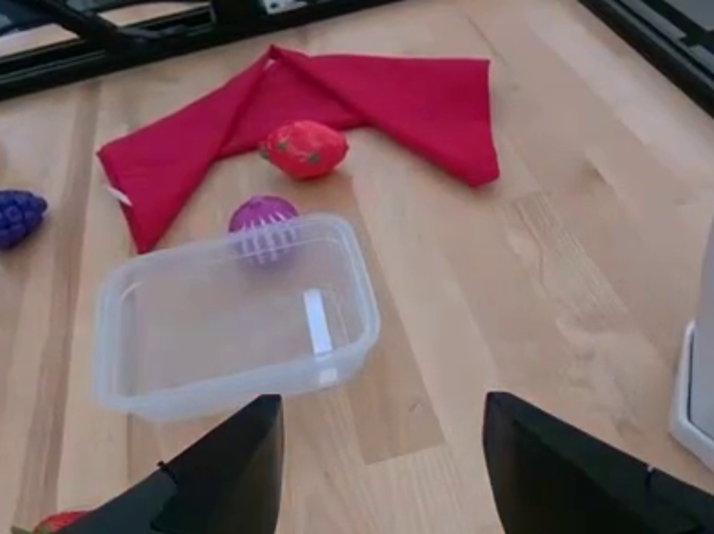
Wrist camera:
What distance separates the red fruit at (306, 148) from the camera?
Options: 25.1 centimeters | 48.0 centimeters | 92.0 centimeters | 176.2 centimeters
48.0 centimeters
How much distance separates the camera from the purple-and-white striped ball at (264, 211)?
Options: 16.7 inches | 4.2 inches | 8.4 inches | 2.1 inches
16.7 inches
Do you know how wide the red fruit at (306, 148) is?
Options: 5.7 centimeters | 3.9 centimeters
5.7 centimeters
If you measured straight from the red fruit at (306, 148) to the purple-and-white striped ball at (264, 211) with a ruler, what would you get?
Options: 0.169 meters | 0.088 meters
0.088 meters
